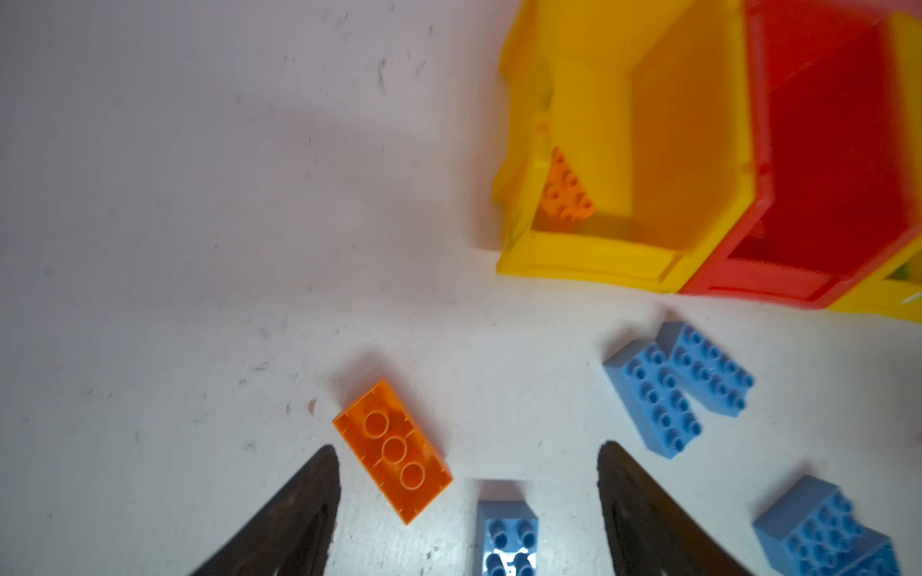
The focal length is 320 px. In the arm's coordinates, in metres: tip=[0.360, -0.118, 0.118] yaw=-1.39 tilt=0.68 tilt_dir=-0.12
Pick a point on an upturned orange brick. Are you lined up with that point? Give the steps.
Upturned orange brick: pixel (393, 451)
Going straight down, the gripper lands at: (422, 402)
Offset right in the image: about -0.017 m
Offset up in the image: about -0.020 m
Image right, in the arm's axes = (cos(yaw), sin(yaw)) = (cos(-1.39), sin(-1.39)) = (0.180, -0.984)
Image up, in the arm's axes = (-sin(yaw), cos(yaw)) = (0.984, 0.180)
Move = offset right * image right + offset up * image up = -0.017 * (0.180, -0.984) + (-0.020) * (0.984, 0.180) = (-0.023, 0.013) m
Goal = tip + move = (0.360, -0.118) + (-0.023, 0.013) = (0.337, -0.105) m
Length of the move = sqrt((-0.023)^2 + 0.013^2) = 0.026 m
Lined up (within 0.02 m)? 0.026 >= 0.02, so no
